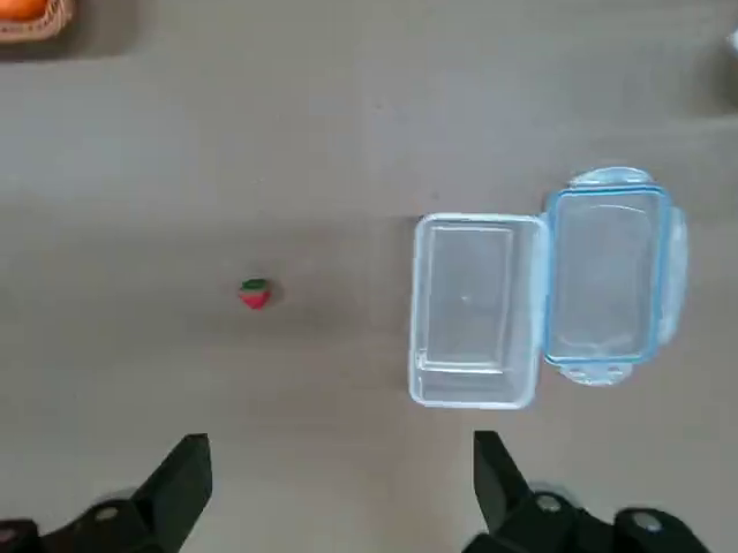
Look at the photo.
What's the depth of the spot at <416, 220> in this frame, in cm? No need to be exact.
Estimated at 49 cm.
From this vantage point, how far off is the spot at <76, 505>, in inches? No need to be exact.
About 23 in from the camera.
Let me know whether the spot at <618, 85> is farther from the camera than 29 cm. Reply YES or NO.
YES
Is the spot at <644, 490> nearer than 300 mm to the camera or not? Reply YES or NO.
NO
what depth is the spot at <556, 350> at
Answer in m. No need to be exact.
Maybe 0.51 m.
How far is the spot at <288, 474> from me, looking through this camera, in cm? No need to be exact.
It's about 57 cm away.
